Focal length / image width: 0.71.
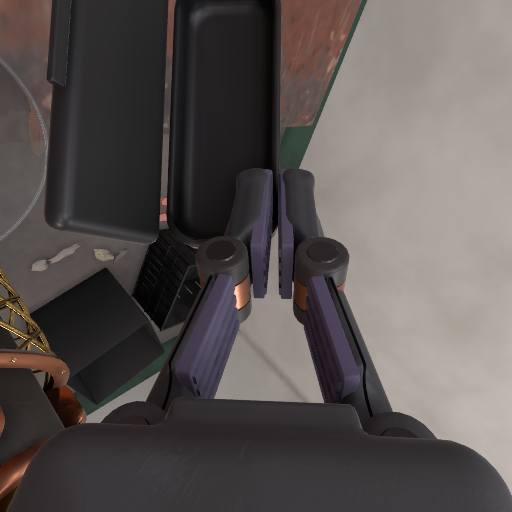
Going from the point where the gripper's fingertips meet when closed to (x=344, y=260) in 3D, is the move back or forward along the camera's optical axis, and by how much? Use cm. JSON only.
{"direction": "back", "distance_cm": 3.7}

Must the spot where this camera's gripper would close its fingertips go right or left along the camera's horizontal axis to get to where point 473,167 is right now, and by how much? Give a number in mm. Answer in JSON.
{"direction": "right", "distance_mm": 797}

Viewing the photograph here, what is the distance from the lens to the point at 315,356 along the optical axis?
10.0 centimetres

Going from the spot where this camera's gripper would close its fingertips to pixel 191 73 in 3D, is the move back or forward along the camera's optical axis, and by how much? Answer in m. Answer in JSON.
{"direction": "forward", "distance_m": 0.031}

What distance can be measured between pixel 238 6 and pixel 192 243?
0.11 metres

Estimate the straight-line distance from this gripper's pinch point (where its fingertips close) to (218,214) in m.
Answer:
0.04

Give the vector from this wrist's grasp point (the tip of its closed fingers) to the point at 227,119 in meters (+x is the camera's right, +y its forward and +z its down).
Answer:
(-0.020, 0.029, -0.047)

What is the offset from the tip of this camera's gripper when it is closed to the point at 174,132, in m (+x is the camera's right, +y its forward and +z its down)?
(-0.041, 0.017, -0.037)

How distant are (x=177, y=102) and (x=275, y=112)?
0.04 metres

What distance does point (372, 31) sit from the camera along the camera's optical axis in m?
1.45

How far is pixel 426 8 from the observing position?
4.261ft

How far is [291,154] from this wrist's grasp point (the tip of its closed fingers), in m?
1.85

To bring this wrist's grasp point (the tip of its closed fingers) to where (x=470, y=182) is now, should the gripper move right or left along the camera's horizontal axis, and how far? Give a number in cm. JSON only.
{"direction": "right", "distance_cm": 79.9}

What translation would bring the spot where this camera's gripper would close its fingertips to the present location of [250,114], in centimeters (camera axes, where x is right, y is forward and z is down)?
(-0.9, 2.8, -4.9)

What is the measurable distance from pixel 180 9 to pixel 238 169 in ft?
0.24

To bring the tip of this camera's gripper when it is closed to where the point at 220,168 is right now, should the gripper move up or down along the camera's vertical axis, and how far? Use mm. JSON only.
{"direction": "up", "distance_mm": 24}

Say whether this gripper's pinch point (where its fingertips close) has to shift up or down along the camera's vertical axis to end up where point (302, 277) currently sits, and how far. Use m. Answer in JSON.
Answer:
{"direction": "down", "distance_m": 0.020}

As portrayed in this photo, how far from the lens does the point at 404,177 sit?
1.54m

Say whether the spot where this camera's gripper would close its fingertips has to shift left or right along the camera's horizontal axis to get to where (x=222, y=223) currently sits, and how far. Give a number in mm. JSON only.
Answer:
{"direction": "left", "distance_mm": 22}

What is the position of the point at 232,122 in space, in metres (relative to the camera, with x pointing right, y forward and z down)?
(-0.011, 0.164, -0.060)
